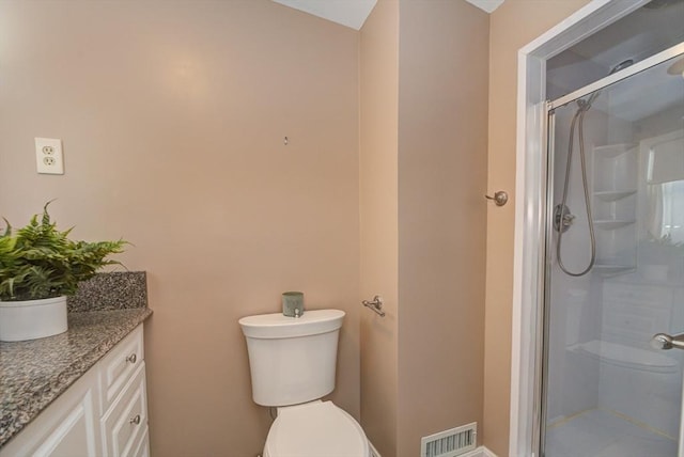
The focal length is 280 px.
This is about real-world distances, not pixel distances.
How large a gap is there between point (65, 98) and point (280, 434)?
1.54 m

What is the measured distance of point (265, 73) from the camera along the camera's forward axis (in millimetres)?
1364

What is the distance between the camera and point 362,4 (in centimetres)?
134

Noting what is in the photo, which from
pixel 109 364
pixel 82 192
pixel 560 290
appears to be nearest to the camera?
pixel 109 364

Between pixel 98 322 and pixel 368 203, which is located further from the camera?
pixel 368 203

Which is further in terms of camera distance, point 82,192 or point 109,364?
point 82,192

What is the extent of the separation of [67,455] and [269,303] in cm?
82

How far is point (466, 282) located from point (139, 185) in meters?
1.51

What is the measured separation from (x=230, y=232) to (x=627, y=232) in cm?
194

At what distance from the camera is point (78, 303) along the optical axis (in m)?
1.12

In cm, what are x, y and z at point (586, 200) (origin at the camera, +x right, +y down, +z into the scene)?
(119, -14, 139)

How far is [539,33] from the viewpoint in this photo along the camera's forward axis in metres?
1.13

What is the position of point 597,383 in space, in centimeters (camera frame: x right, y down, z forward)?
(138, 84, 153)

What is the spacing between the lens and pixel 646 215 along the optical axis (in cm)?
134

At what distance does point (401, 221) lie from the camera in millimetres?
1188

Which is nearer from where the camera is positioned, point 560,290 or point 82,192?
point 82,192

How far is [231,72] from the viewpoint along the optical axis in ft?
4.33

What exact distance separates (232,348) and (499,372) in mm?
1242

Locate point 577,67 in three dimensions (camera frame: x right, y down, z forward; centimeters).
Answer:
(108, -74, 131)

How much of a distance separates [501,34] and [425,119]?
1.82 feet

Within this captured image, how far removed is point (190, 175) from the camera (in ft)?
4.17

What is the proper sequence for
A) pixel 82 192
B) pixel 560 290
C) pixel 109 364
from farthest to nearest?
pixel 560 290 → pixel 82 192 → pixel 109 364

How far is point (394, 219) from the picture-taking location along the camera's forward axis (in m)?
1.19
